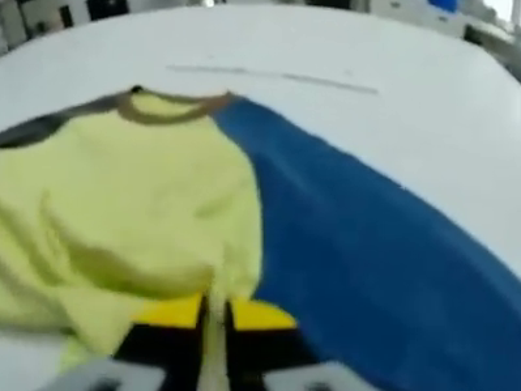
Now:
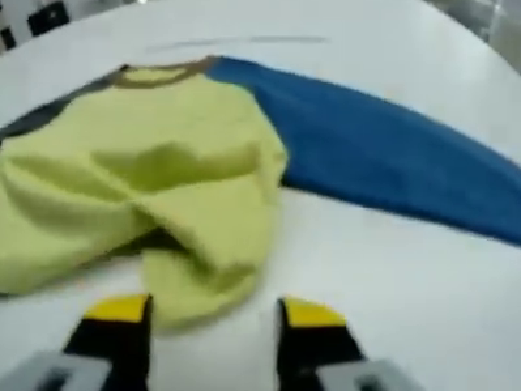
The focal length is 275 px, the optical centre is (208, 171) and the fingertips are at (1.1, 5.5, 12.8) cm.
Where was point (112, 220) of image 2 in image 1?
[42, 303]
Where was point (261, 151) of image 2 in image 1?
[218, 275]
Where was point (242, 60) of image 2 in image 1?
[263, 107]
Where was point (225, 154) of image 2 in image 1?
[174, 270]
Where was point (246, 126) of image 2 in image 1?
[224, 215]
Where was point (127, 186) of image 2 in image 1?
[69, 267]
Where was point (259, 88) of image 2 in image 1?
[264, 155]
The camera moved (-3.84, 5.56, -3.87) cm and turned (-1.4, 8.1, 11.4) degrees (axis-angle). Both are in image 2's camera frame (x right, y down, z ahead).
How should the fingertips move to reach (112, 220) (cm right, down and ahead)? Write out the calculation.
In image 1: (42, 303)
Lens distortion: too large to triangulate
Depth ≈ 14.7 cm
Right of the camera ≈ -5.4 cm
Down from the camera ≈ 2.7 cm
From the fingertips = (right, down, depth) - fingertips = (-5.4, 2.7, 14.7) - (1.1, 5.5, 12.8) = (-6.5, -2.8, 1.9) cm
Would the fingertips close on that exact spot? no
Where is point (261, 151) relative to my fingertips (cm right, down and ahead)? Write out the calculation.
In image 1: (218, 275)
Lens distortion: small
Corrected for the turn = (218, 275) rotated by (1.4, -8.1, -11.4) degrees = (199, 267)
Disparity in y = 267 - 151 = 116 px
Pixels from centre = 267 - 171 = 96 px
Depth = (focal length * move down - pixels from centre * move ahead) / disparity = (275 * 5.56 - 96 * (-3.87)) / 116 = (1529 - (-371.52)) / 116 = 1900.52 / 116 = 16.4 cm
Right of the camera = (x - centre x) * depth / focal length = (261 - 208) * 16.4 / 275 = 3.2 cm
Down from the camera = (y - centre y) * depth / focal length = (151 - 171) * 16.4 / 275 = -1.2 cm
From the fingertips = (right, down, depth) - fingertips = (3.2, -1.2, 16.4) - (1.1, 5.5, 12.8) = (2.1, -6.7, 3.6) cm
Would the fingertips close on that exact spot? no
